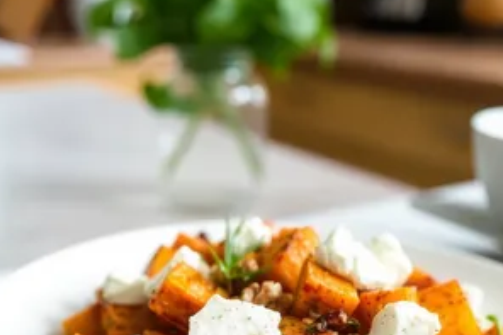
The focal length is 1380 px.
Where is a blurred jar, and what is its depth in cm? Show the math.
Pixel: (213, 131)
Edges: (211, 213), (213, 48)
Size in pixels = sqrt((213 - 211)^2 + (213 - 48)^2) = 165 px
True size ≈ 10.3 cm
Distance = focal length * true size / size in pixels = 1380 * 10.3 / 165 = 86.1 cm
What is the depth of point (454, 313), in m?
0.502
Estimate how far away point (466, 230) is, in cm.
70.1
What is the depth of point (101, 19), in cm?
82.1
